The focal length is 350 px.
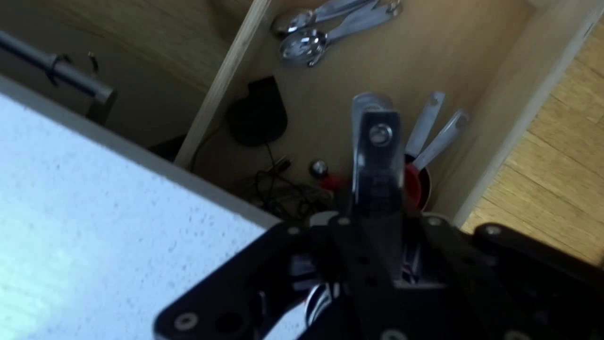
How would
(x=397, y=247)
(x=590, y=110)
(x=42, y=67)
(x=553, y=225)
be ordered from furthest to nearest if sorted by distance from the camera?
(x=553, y=225) > (x=590, y=110) > (x=42, y=67) > (x=397, y=247)

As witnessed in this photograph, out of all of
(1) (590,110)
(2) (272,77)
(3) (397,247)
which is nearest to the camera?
(3) (397,247)

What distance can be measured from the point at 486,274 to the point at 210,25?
1.100 meters

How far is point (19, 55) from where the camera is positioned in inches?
11.19

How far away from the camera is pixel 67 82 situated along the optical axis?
29.1 centimetres

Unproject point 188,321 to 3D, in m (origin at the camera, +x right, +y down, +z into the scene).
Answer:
(-0.027, 0.035, 0.082)

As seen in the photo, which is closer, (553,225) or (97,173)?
(97,173)

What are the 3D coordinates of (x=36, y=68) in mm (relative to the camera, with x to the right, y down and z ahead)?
(-226, -87, 293)

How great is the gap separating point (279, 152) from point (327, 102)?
77mm

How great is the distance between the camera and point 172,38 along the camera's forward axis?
3.382 ft

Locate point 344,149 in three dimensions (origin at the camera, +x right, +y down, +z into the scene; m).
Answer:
(0.047, -0.025, 0.398)

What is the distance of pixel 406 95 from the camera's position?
0.389 metres

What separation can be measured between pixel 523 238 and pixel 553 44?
0.295m

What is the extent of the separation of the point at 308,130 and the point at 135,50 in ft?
2.850

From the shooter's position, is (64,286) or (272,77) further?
(272,77)

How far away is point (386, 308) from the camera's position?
0.252ft

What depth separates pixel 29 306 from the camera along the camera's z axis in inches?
9.90

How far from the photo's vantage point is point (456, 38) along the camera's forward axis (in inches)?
14.95

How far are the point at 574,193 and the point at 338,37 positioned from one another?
1.322 meters

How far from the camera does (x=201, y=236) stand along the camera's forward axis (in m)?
0.249

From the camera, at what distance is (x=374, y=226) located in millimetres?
145

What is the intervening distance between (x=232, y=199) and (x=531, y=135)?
1259 mm

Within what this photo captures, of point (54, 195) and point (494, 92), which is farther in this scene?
point (494, 92)
